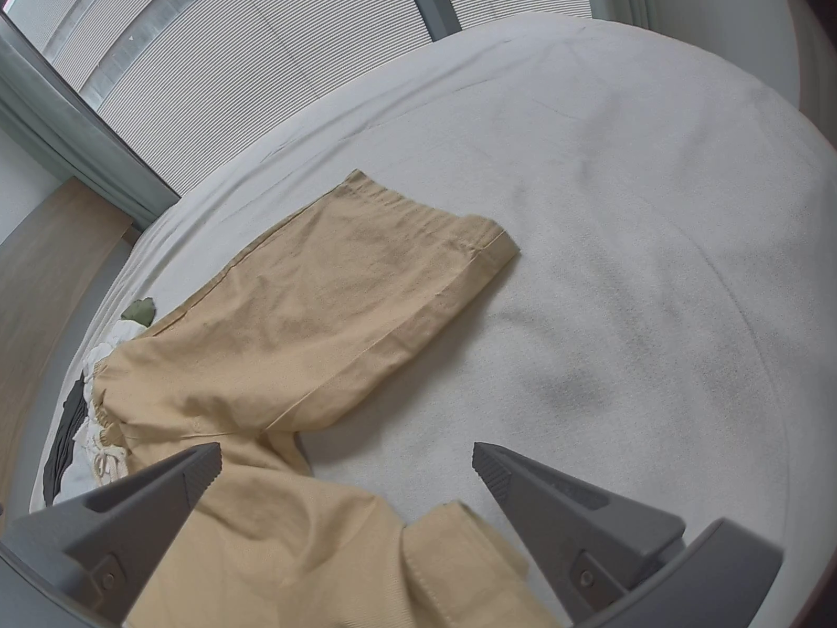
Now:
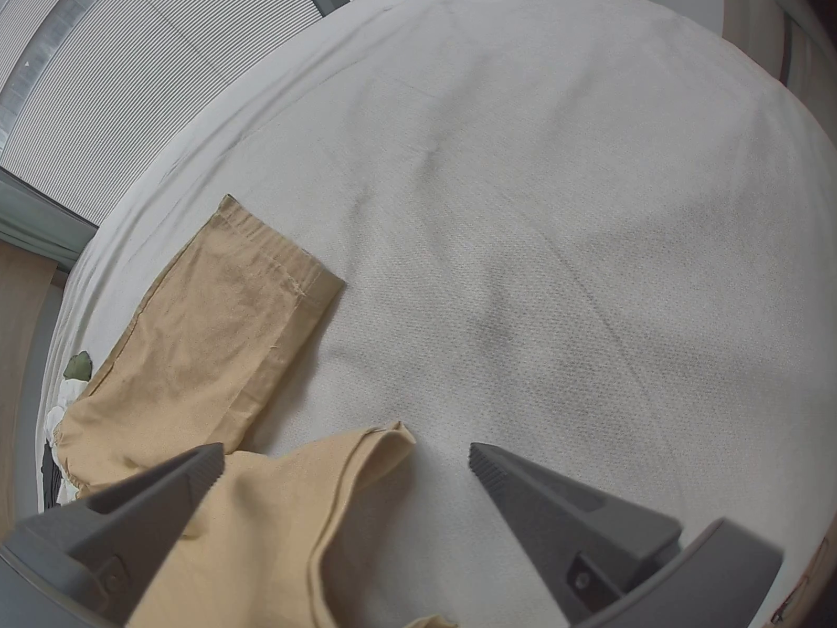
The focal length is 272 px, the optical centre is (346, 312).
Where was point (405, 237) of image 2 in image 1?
[574, 223]
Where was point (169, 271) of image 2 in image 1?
[277, 231]
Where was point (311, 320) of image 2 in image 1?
[487, 277]
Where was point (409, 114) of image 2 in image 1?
[555, 128]
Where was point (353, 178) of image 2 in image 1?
[508, 170]
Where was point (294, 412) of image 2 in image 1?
[448, 376]
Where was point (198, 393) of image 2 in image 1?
[311, 344]
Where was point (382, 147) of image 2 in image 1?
[534, 150]
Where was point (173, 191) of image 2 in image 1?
[282, 167]
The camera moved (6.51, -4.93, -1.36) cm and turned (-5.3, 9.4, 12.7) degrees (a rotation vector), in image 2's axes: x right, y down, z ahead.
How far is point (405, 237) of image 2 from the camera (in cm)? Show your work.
In image 1: (574, 223)
Lens distortion: too large to triangulate
Depth ≈ 15.8 cm
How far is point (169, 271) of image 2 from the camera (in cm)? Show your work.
In image 1: (277, 231)
Lens distortion: too large to triangulate
Depth ≈ 30.3 cm
